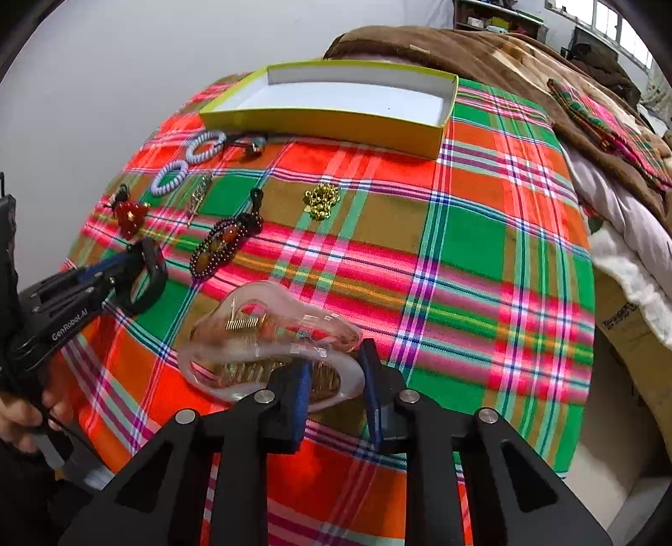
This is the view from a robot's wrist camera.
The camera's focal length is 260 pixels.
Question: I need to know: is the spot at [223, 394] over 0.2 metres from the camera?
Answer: no

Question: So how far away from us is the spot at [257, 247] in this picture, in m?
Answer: around 0.170 metres

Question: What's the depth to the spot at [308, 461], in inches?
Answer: around 4.2 inches

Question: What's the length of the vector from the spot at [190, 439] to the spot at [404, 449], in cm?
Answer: around 6.2 centimetres

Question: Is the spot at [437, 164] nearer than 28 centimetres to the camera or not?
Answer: yes

